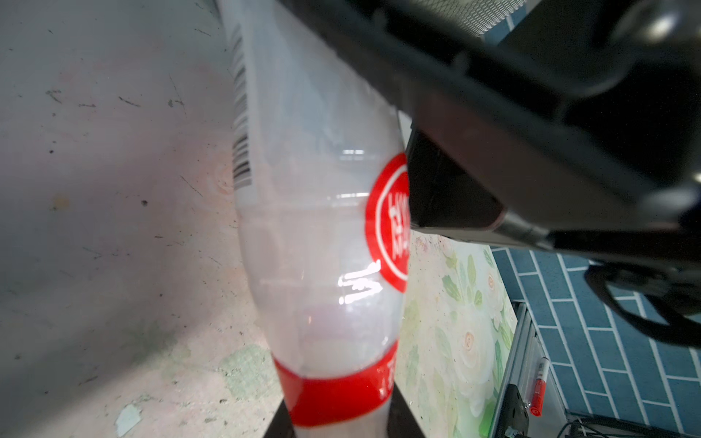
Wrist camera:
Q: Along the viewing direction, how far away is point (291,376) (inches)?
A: Looks like 2.5 in.
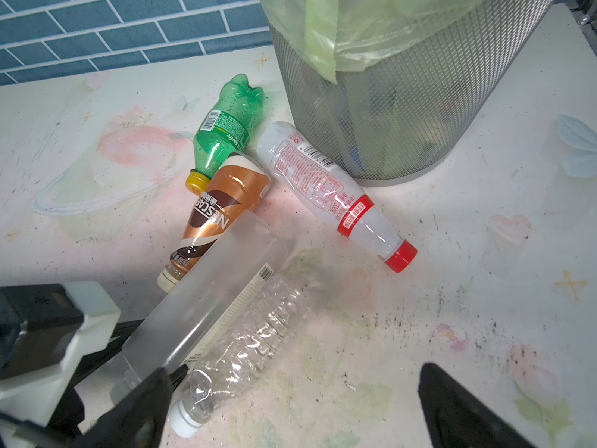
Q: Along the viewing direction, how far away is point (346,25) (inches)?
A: Looks like 6.0 in.
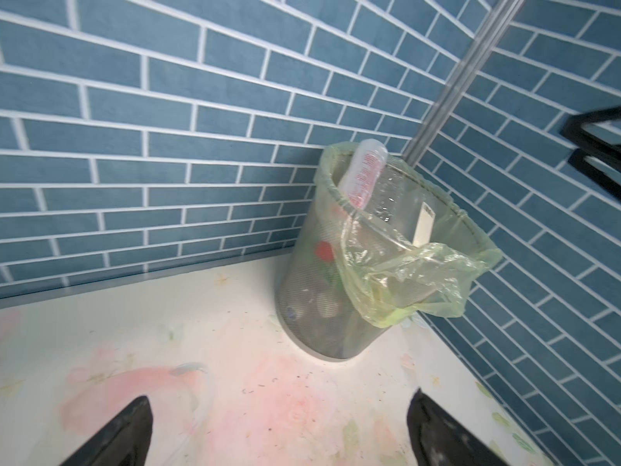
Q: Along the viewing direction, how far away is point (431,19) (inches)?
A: Looks like 20.2 in.
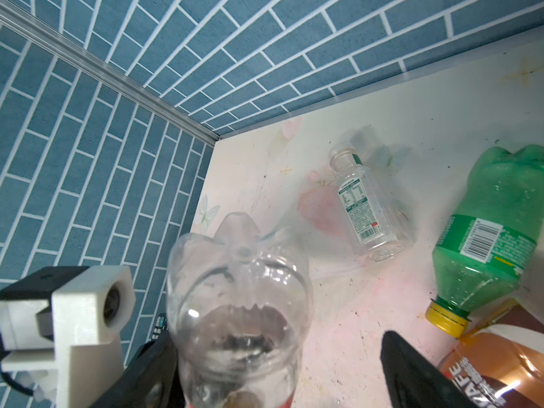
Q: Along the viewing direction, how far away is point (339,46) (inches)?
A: Looks like 14.2 in.
